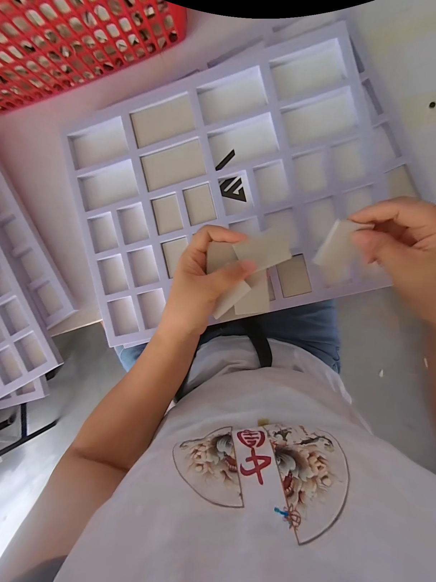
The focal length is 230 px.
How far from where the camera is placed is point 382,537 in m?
0.13

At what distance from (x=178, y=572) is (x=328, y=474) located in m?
0.11

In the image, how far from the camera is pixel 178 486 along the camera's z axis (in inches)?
6.58

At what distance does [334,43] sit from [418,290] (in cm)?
34.5

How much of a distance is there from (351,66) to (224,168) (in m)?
0.21

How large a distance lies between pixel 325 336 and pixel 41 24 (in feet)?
1.96

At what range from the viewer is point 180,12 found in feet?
1.09

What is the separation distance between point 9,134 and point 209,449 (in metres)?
0.58

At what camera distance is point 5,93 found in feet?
1.20

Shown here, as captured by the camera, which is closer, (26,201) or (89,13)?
(89,13)

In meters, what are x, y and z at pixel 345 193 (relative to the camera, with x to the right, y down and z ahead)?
(0.167, -0.127, 0.307)

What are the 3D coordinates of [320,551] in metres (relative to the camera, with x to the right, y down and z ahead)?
(0.059, 0.150, 0.135)

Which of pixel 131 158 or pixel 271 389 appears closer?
pixel 271 389

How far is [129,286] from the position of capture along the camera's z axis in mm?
348

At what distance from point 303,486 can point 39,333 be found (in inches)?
16.20

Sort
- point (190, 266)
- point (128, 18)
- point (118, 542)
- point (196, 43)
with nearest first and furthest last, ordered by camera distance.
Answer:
1. point (118, 542)
2. point (190, 266)
3. point (128, 18)
4. point (196, 43)

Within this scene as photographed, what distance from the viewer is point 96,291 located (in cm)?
35.4

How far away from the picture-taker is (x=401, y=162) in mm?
323

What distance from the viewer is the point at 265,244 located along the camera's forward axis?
9.98 inches

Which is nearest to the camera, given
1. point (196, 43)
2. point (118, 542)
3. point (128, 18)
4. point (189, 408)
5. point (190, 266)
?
point (118, 542)

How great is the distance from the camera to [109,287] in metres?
0.36

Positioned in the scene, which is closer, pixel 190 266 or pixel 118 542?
pixel 118 542

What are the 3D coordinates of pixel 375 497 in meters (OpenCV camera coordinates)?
(0.101, 0.133, 0.150)
